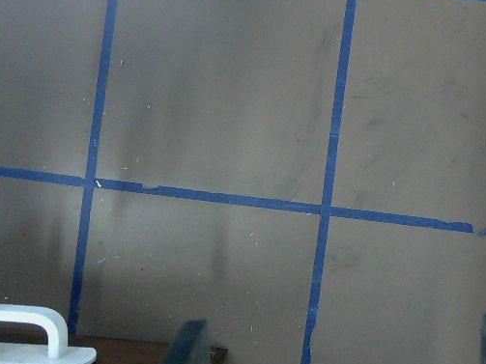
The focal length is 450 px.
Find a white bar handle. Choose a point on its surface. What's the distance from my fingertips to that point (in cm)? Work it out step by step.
Where the fingertips would meet: at (341, 325), depth ≈ 16.0 cm
White bar handle: at (45, 317), depth ≈ 33.1 cm
Forward = object depth − fingertip depth = 33.1 − 16.0 = 17.1 cm
Right of the fingertips ≈ -20.6 cm
Down from the fingertips ≈ 5.6 cm
Total distance = √(forward² + right² + down²) = √(17.1² + (-20.6)² + 5.6²) = 27.4 cm
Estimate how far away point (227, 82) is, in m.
0.456
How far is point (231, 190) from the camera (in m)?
0.458
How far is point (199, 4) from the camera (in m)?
0.454
